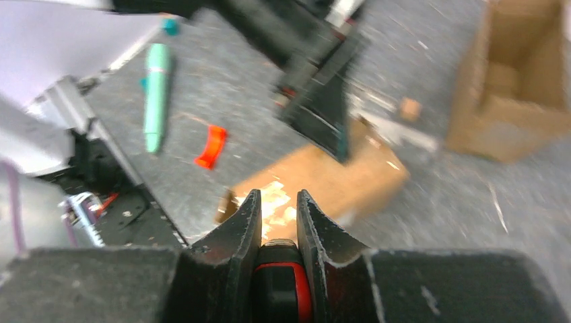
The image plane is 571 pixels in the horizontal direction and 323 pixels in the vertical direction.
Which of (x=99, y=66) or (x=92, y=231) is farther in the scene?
(x=99, y=66)

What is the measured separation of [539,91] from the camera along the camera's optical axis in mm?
398

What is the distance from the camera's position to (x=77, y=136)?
449mm

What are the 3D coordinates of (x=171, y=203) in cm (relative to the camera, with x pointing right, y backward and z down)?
(-20.2, -52.2, 7.4)

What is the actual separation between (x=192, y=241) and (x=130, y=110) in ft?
1.040

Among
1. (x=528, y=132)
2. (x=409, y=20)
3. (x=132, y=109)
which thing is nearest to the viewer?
(x=528, y=132)

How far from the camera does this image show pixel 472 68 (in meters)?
0.383

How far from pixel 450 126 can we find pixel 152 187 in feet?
1.728

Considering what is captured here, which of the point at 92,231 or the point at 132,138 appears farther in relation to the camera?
the point at 132,138

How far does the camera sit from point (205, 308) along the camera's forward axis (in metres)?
0.044

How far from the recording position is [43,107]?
65.2 centimetres

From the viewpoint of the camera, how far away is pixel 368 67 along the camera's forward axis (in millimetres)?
541

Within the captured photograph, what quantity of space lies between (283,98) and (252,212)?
0.566ft

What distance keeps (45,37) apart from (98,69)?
0.116m

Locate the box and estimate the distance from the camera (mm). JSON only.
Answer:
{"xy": [324, 177], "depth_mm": 292}

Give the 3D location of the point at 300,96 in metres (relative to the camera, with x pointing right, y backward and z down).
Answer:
(0.014, -0.244, -0.055)

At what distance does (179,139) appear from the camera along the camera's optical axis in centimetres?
56.2

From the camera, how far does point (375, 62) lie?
542 mm
